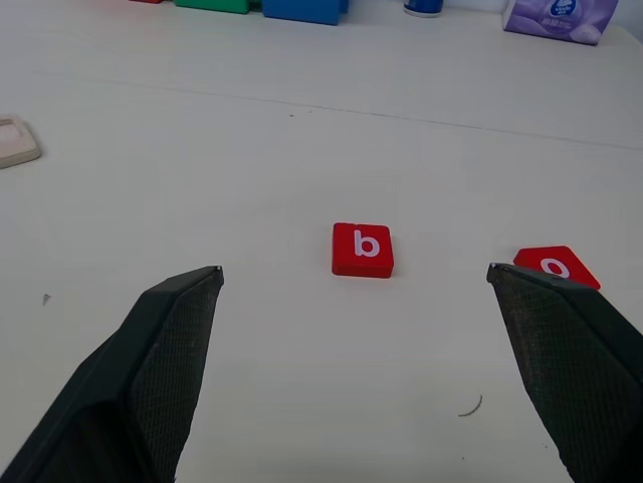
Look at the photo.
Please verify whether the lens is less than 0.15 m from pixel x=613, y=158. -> No
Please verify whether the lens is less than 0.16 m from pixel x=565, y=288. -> Yes
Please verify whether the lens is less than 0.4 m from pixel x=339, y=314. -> Yes
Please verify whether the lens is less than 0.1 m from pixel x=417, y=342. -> No
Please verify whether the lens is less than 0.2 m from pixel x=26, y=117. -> No
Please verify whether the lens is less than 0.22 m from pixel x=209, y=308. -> Yes
